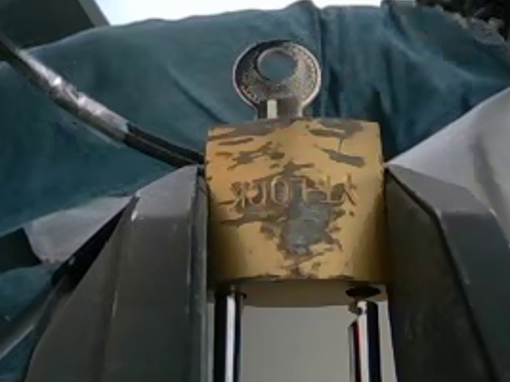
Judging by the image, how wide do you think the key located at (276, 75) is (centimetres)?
Best guess: 1.2 centimetres.
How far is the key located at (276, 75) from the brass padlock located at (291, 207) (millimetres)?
roughly 22 millimetres
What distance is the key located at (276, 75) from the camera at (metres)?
Looks like 0.108 metres.
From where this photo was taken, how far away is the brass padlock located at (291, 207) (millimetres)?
Depth: 95 millimetres.
